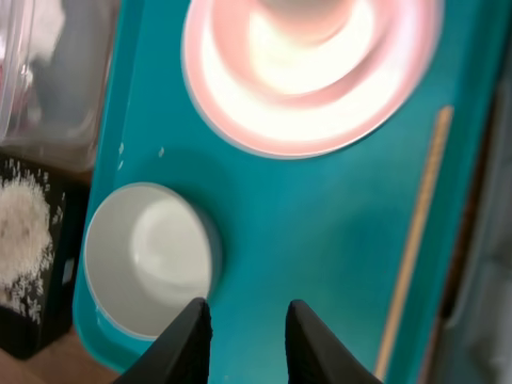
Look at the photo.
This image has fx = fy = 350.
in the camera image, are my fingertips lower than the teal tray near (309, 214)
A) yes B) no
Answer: A)
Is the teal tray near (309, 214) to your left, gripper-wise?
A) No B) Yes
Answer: A)
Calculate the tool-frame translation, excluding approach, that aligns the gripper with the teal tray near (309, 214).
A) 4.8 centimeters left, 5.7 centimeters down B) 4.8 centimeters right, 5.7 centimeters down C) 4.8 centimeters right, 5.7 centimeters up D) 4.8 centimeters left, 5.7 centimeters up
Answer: B)
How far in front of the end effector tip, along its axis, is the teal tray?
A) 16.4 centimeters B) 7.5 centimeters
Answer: A)
